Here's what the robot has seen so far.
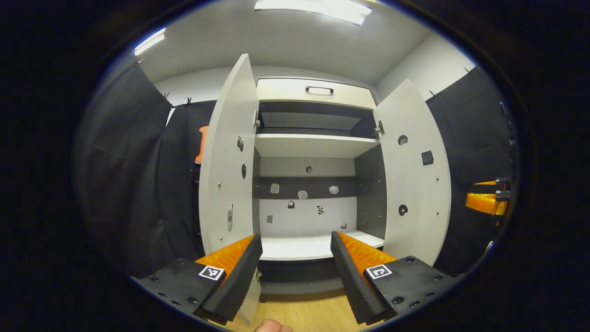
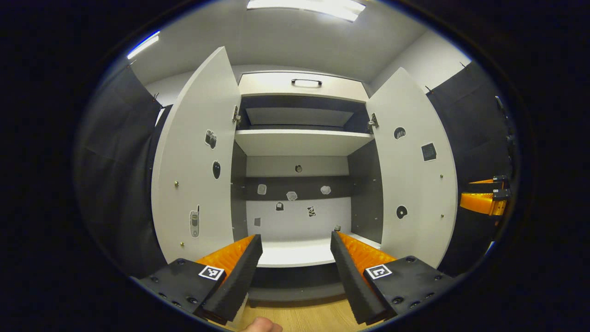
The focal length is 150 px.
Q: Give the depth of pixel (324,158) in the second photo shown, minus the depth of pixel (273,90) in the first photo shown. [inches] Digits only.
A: 10.4
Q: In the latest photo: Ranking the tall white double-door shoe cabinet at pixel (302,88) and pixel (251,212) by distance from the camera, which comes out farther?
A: pixel (251,212)
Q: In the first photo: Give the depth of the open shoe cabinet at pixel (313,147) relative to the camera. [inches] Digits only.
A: 24.7
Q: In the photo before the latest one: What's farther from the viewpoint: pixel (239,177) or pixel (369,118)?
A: pixel (369,118)
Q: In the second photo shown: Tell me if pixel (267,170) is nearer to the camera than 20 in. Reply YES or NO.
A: NO
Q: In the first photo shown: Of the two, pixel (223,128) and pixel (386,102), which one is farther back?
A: pixel (386,102)
